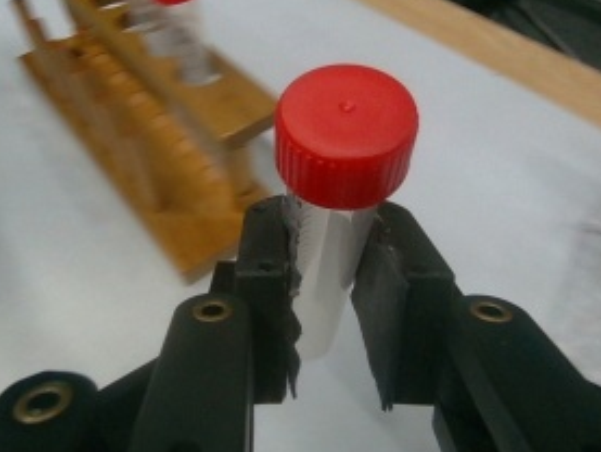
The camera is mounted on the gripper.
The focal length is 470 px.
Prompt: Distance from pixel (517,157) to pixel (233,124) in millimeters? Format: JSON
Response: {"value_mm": 204}

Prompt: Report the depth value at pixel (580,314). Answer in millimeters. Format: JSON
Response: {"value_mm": 242}

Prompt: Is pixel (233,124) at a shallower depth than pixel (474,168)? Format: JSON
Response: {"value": true}

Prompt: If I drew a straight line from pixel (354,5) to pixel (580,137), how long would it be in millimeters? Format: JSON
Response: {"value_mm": 220}

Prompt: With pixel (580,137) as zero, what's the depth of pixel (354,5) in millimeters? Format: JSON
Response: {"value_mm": 98}

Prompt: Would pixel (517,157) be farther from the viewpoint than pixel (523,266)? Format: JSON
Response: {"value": true}

